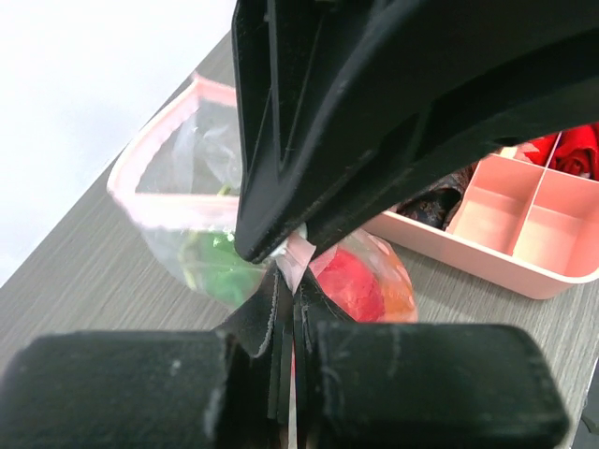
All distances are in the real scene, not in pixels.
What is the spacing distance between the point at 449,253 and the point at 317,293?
0.979 ft

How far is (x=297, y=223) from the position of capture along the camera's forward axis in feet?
0.342

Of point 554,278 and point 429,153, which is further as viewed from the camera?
point 554,278

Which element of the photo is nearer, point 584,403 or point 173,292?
point 584,403

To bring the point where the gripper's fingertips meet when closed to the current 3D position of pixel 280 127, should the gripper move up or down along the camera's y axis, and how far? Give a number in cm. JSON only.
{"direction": "up", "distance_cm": 4.3}

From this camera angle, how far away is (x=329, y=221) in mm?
109

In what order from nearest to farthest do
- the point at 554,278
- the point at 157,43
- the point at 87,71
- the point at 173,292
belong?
1. the point at 554,278
2. the point at 173,292
3. the point at 87,71
4. the point at 157,43

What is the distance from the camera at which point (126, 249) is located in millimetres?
524

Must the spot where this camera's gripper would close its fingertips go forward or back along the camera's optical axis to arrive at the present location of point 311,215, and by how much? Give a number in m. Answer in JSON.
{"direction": "back", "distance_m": 0.046}

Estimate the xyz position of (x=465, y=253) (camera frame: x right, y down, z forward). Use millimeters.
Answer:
(157, 25, 347)

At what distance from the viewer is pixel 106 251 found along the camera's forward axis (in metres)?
0.532

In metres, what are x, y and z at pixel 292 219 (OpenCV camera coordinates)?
(-0.002, -0.002, 0.102)

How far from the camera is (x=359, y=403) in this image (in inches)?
1.20

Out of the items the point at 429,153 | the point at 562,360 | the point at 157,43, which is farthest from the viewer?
the point at 157,43

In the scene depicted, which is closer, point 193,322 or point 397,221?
point 397,221

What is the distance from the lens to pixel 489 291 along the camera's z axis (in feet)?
1.255

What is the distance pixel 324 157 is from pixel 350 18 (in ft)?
0.091

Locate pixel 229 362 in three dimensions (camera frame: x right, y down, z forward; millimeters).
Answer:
(-6, 12, 34)

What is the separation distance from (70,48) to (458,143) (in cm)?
60.4

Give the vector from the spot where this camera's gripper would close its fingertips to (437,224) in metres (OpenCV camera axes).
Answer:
(0.140, -0.021, 0.216)

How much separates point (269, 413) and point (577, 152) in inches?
16.31

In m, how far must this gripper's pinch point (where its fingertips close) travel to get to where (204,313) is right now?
0.331

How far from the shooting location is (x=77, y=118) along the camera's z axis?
0.551 m

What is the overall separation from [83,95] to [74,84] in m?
0.020

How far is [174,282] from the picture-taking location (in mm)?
479

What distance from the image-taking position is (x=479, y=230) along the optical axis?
0.412 m

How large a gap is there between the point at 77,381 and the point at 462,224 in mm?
440
